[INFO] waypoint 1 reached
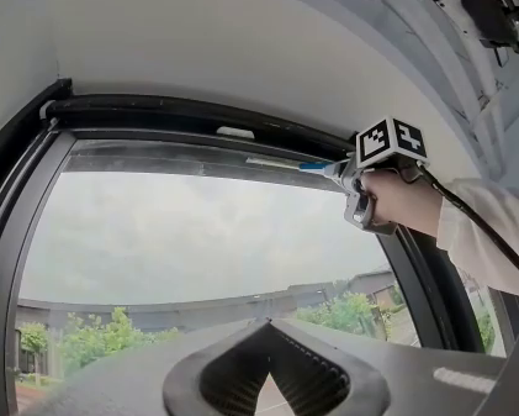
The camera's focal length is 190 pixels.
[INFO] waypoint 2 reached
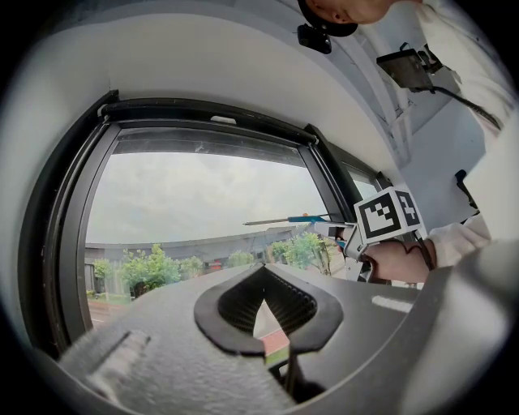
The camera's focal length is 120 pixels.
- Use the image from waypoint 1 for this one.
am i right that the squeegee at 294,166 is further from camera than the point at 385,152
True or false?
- True.
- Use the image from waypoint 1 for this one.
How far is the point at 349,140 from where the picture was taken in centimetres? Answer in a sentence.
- In camera coordinates, the point at 349,140 has a depth of 62.5 cm.
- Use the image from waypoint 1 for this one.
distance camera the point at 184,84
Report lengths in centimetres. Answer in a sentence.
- The point at 184,84 appears at a camera distance of 40.1 cm.
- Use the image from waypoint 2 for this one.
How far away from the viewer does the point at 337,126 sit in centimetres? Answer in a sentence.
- The depth of the point at 337,126 is 57.6 cm.
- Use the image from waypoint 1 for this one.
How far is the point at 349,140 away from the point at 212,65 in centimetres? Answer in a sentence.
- As the crow flies, the point at 349,140 to the point at 212,65 is 50.5 cm.
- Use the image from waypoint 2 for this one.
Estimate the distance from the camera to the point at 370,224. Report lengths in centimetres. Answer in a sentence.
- The camera's distance to the point at 370,224 comes out to 13.7 cm.
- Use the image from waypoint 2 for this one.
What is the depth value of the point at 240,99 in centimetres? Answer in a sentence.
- The point at 240,99 appears at a camera distance of 38.8 cm.
